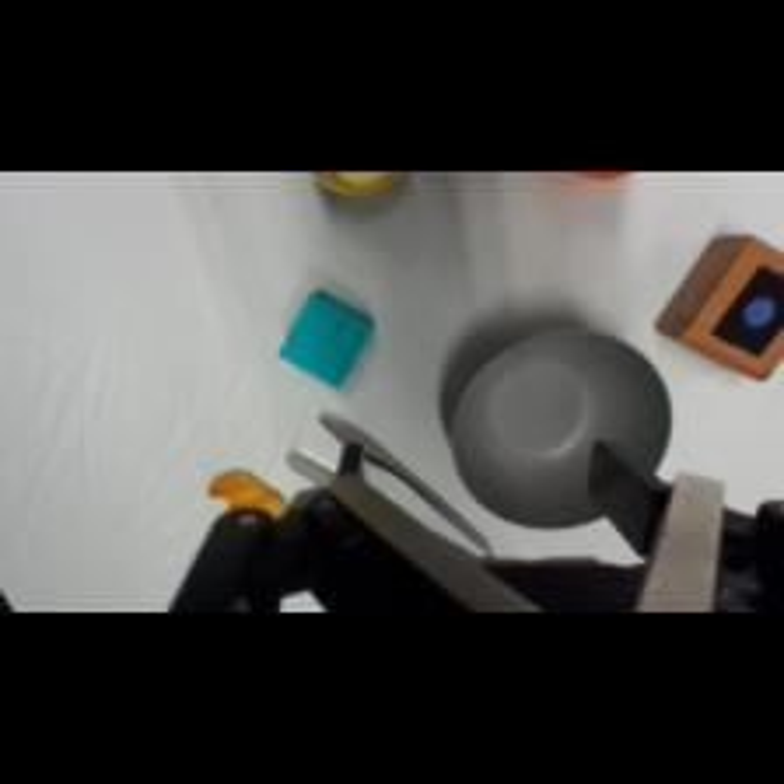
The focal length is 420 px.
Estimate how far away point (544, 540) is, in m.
0.443
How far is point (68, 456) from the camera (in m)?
0.415
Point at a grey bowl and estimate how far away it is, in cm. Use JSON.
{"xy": [526, 428], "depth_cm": 40.0}
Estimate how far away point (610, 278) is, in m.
0.363
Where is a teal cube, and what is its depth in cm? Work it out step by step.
Location: (327, 337)
Opposite edges: (312, 371), (344, 305)
Apparent span = √((344 − 312)² + (371 − 305)²) = 73 px
True span ≈ 5.8 cm
Depth = focal length × true span ÷ apparent span = 420 × 5.8 ÷ 73 = 33.4 cm
